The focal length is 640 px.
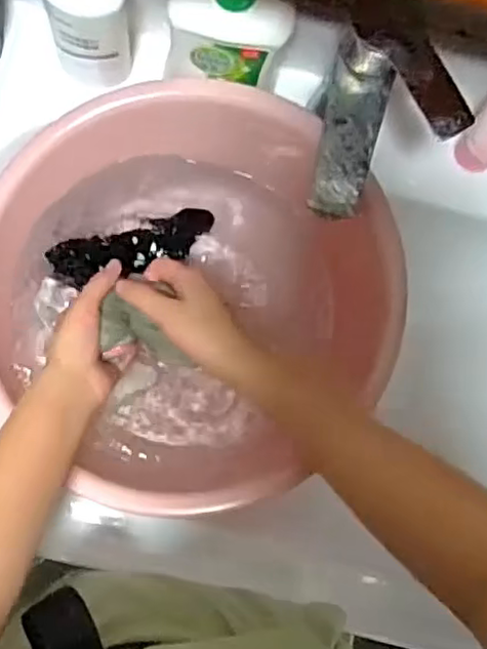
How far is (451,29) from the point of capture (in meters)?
0.549

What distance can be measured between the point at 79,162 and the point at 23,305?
13.7 centimetres

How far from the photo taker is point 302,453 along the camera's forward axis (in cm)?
46.8

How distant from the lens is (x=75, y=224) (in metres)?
0.600

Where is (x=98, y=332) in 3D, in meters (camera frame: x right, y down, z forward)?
(-0.111, 0.006, 0.477)

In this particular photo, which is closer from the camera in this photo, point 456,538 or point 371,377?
point 456,538

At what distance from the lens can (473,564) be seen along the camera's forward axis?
14.77 inches

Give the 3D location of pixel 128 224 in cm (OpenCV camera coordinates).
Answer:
(-10.6, -9.1, 57.8)

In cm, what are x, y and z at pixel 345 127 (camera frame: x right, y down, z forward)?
(7.1, -14.3, 49.0)

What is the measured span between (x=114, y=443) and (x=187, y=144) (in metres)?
0.268

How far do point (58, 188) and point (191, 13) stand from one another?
18.6 centimetres

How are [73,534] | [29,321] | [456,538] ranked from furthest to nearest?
1. [29,321]
2. [73,534]
3. [456,538]

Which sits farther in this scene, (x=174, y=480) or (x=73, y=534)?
(x=174, y=480)

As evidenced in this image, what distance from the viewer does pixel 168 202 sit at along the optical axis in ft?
2.104

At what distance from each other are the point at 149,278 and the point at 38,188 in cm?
14.1

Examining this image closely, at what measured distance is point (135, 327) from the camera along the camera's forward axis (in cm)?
48.9

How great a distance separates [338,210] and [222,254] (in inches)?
5.85

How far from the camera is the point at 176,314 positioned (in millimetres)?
460

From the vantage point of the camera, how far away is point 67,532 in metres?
0.498

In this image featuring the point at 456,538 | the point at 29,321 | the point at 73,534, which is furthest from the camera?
the point at 29,321

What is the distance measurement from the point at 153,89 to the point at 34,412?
29.2 cm

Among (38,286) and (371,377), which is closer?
(371,377)

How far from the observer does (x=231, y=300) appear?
591 millimetres
